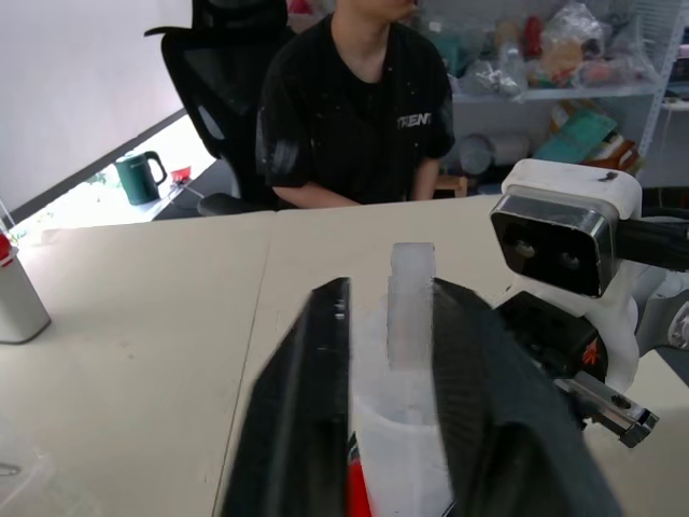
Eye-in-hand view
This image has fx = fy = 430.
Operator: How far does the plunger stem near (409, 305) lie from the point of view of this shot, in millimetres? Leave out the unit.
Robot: 97
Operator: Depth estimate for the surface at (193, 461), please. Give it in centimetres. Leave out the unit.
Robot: 32.1
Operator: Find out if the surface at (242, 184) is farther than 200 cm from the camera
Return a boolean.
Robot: False
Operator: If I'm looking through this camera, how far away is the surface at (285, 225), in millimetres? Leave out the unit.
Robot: 641
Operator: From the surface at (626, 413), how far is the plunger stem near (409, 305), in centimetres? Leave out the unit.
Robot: 10.7
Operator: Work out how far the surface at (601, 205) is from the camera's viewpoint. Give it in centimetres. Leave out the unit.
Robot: 14.3
